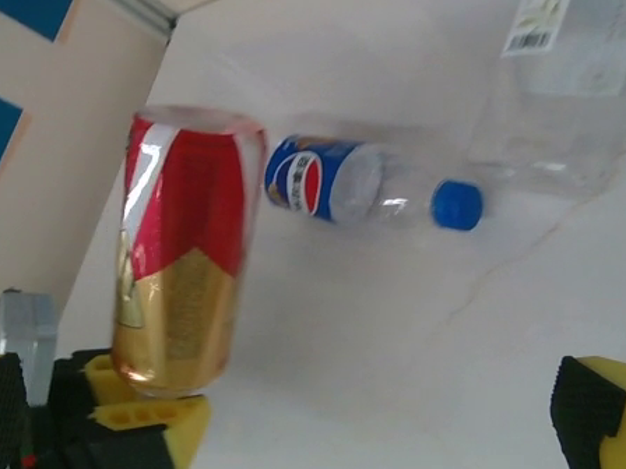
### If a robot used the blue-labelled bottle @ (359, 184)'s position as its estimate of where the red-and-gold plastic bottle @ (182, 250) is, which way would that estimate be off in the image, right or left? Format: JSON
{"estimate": "right"}

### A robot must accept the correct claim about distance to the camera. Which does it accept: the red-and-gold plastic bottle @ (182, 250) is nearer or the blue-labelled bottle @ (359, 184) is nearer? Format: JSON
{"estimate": "the red-and-gold plastic bottle is nearer"}

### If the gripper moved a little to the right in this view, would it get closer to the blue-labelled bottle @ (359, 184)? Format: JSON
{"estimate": "yes"}

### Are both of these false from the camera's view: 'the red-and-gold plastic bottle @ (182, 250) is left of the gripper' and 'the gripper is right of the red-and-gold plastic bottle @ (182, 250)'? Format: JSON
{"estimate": "no"}

